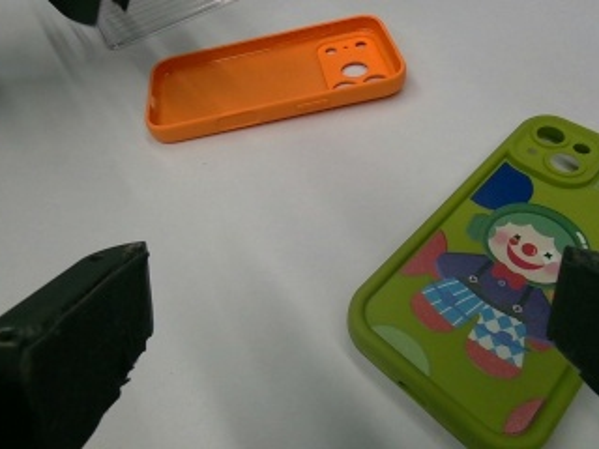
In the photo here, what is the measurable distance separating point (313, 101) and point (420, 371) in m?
0.16

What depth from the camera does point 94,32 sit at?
327 mm

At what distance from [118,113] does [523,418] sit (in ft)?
0.86

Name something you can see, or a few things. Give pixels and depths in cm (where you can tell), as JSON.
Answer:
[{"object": "clear plastic tray", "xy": [156, 23]}, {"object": "orange phone case", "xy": [277, 75], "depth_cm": 25.9}]

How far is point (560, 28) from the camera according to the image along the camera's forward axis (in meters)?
0.26

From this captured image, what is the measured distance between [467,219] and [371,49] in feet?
0.48

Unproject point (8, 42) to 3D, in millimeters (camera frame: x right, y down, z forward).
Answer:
(-238, -150, 336)

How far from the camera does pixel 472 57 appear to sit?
25.1 centimetres

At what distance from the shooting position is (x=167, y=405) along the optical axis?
15.1cm

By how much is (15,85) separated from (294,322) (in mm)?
280

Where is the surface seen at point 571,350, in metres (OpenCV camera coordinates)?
(0.055, 0.026, 0.080)

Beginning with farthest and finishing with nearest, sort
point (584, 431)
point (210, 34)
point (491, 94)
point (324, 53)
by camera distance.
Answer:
point (210, 34), point (324, 53), point (491, 94), point (584, 431)

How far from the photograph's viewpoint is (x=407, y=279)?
15.6 centimetres

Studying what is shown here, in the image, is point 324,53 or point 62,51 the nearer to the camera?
point 324,53

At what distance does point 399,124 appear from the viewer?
0.22 metres

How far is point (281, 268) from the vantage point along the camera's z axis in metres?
0.18

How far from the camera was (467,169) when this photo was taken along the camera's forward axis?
19.7 cm

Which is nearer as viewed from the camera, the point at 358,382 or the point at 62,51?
the point at 358,382
